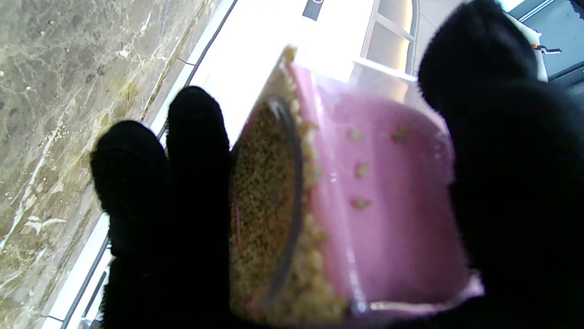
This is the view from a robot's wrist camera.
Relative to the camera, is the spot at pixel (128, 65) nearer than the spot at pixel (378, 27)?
Yep
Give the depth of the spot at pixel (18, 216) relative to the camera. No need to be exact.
22 cm
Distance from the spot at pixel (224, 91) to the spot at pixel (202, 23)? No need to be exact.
15 cm
